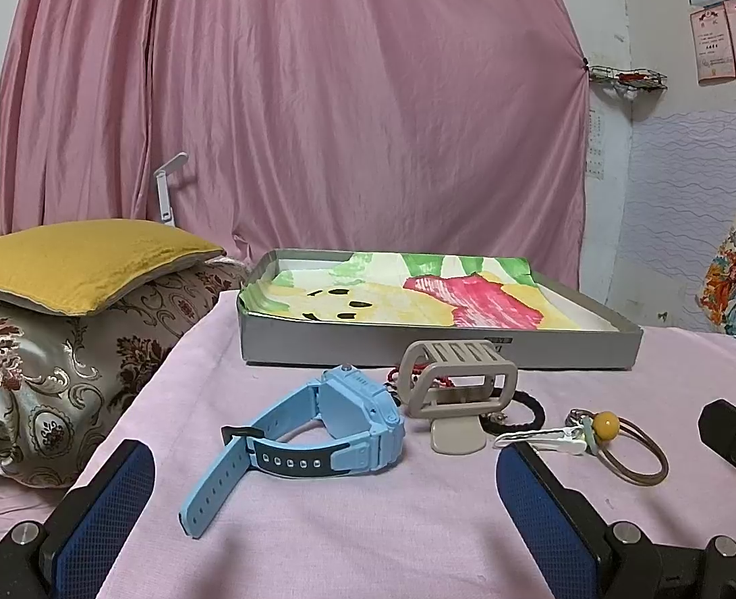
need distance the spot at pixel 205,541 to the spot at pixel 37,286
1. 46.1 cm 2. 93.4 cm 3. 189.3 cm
1
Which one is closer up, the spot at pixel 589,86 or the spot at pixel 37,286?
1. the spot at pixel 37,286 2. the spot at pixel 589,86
1
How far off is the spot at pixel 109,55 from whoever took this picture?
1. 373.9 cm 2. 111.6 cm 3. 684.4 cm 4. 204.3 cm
2
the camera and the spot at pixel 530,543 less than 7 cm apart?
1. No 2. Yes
1
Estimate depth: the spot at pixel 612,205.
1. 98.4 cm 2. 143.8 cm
2
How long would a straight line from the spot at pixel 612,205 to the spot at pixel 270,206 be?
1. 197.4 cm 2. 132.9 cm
2
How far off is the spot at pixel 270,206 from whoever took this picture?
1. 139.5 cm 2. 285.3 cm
1
